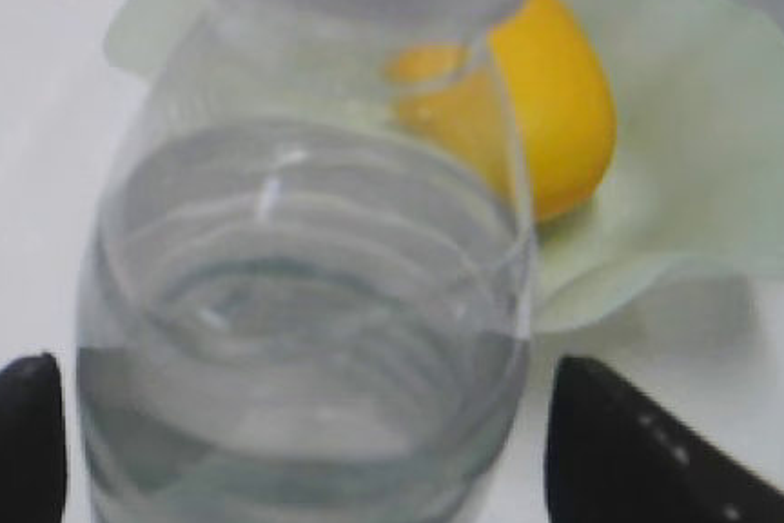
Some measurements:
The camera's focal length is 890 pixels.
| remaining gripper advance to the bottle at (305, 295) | 12.2 cm. |
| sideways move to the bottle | 0.3 cm right. |
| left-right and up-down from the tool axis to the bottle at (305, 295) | 0.3 cm right / 4.7 cm down. |
